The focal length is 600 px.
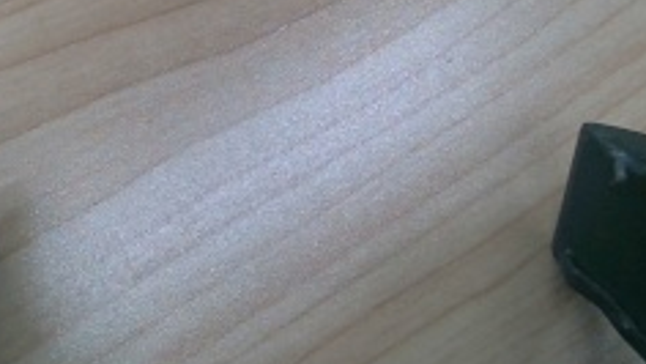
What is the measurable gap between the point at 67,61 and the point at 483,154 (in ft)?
0.297

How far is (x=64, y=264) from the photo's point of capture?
4.27 inches

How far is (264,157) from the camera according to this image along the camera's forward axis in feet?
0.398

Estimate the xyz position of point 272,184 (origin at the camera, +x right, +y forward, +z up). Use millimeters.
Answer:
(-11, 120, 0)

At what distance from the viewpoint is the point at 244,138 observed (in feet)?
0.400

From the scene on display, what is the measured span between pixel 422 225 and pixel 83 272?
0.220ft

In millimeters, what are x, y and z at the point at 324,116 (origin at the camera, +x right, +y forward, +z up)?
(0, 126, 14)

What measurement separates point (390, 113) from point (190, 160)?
43mm

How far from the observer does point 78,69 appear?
121mm

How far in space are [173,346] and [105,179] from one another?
35 mm

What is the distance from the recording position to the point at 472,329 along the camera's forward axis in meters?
0.119

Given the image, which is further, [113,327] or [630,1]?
[630,1]

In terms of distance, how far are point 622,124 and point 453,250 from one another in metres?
0.049

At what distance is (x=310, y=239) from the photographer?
0.387ft

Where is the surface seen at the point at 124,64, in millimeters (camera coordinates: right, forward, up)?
(-43, 123, 25)

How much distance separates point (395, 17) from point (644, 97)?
0.057 m

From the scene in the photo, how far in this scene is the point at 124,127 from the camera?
11.8cm

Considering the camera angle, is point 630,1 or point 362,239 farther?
point 630,1

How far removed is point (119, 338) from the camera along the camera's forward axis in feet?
0.349

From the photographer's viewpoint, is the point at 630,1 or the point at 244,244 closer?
the point at 244,244

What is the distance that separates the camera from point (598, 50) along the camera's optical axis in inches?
5.60
